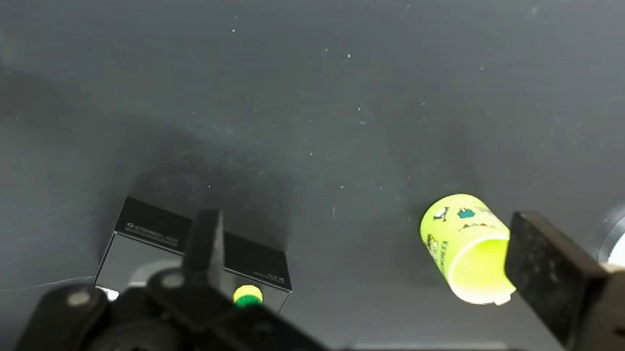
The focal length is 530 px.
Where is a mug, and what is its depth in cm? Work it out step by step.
Position in the image: (464, 248)
Opposite edges: (443, 197), (505, 303)
Size in pixels = sqrt((505 - 443)^2 + (303 - 197)^2) = 123 px
Physical size ≈ 13.2 cm
Distance = focal length * physical size / size in pixels = 530 * 13.2 / 123 = 56.9 cm
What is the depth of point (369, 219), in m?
0.63
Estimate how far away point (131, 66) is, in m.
0.54
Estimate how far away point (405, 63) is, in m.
0.56
